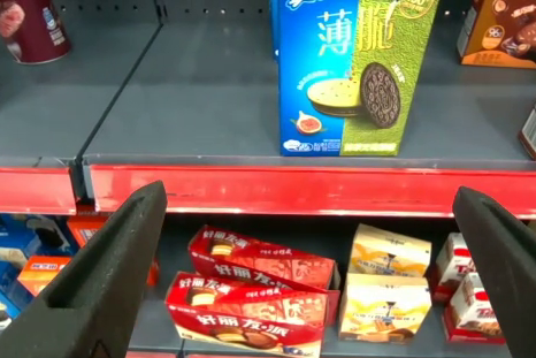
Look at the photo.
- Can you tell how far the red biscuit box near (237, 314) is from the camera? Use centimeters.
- About 54.0 cm
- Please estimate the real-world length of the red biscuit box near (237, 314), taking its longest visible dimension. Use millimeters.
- About 229 mm
